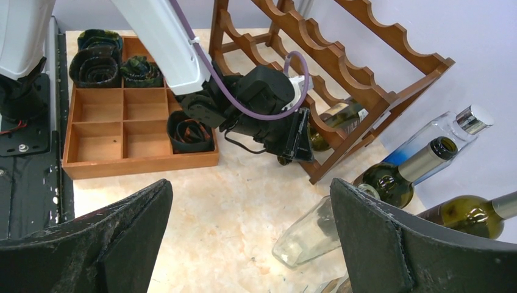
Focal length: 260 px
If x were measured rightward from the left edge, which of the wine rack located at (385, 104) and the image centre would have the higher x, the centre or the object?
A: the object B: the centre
A
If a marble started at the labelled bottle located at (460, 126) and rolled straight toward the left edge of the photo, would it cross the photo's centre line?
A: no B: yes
B
